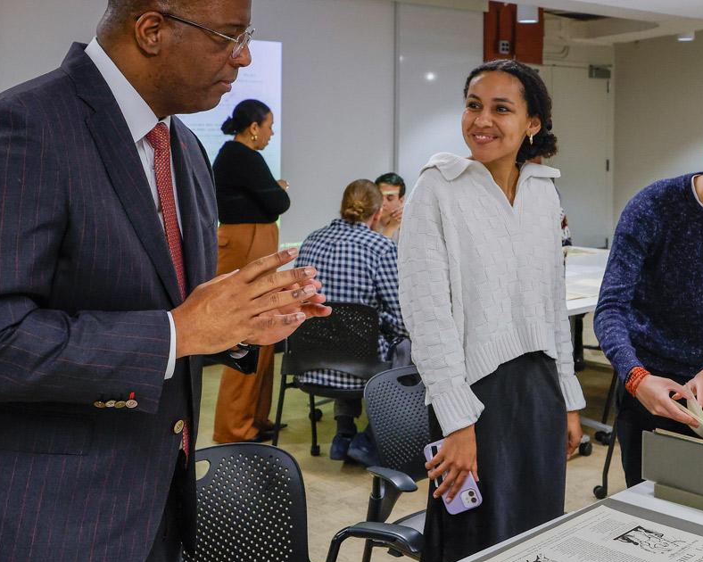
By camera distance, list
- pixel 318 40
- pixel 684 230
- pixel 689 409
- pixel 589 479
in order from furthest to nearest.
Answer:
pixel 318 40 → pixel 589 479 → pixel 684 230 → pixel 689 409

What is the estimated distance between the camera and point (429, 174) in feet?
6.89

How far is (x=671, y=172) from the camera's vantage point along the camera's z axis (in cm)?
1120

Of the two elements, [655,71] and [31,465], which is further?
[655,71]

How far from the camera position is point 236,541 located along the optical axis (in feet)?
6.74

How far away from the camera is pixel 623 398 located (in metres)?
2.42

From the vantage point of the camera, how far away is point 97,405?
3.87ft

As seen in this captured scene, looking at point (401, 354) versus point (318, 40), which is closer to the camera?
point (401, 354)

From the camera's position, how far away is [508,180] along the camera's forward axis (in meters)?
2.21

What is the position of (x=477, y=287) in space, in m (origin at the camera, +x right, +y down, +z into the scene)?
(0.29, 0.02, 2.06)

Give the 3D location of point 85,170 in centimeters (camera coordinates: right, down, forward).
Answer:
(-35, -15, 121)

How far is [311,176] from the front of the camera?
767cm

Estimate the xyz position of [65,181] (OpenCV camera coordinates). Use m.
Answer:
(-0.37, -0.13, 1.19)

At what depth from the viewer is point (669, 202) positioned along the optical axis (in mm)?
2231

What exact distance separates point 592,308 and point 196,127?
3.40 m

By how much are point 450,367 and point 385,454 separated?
27.9 inches

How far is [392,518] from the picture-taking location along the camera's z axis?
3803 millimetres

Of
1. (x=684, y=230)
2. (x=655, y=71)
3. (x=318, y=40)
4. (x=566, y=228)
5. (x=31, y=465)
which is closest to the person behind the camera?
(x=31, y=465)

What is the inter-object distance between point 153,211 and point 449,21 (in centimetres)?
767

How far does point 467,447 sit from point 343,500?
2.17 m

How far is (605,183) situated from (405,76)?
15.2ft

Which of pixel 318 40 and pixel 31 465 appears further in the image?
pixel 318 40

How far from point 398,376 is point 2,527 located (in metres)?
1.72
